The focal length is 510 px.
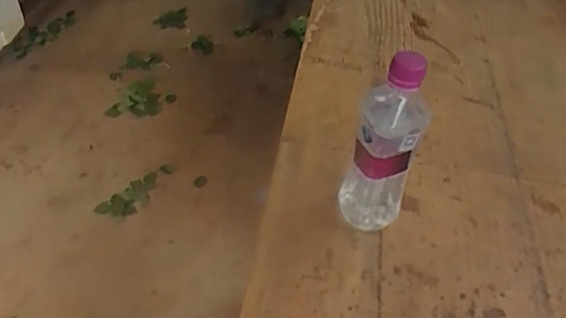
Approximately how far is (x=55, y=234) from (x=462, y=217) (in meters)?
1.408

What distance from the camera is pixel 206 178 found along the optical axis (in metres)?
1.725

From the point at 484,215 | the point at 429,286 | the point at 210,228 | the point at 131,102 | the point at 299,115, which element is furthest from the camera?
the point at 131,102

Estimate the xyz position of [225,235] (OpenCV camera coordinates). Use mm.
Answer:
(-170, 227, 1534)

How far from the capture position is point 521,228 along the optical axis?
0.569 m

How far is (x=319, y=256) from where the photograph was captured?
524 mm

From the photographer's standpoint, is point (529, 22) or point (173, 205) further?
point (173, 205)

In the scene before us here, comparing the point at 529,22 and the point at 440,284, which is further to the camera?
the point at 529,22

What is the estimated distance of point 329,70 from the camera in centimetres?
74.5

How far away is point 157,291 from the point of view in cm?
149.1

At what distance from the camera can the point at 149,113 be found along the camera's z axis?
1.986 metres

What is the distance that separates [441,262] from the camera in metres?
0.529

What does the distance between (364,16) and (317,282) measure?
509mm

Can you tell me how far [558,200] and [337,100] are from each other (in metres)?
0.296

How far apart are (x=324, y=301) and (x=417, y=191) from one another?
0.609 feet

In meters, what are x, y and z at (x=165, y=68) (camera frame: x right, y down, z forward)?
(-0.471, -0.365, 2.066)

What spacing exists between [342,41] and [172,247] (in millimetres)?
971

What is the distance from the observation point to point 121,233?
1641mm

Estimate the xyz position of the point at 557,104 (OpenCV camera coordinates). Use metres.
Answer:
(0.389, -0.077, 0.730)

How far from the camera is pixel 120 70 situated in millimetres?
2176

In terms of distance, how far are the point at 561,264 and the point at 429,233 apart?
0.138 metres

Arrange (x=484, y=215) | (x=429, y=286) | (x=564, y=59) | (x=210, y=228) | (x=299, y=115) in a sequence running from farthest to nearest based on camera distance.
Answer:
(x=210, y=228), (x=564, y=59), (x=299, y=115), (x=484, y=215), (x=429, y=286)

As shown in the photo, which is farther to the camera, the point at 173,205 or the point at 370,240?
the point at 173,205
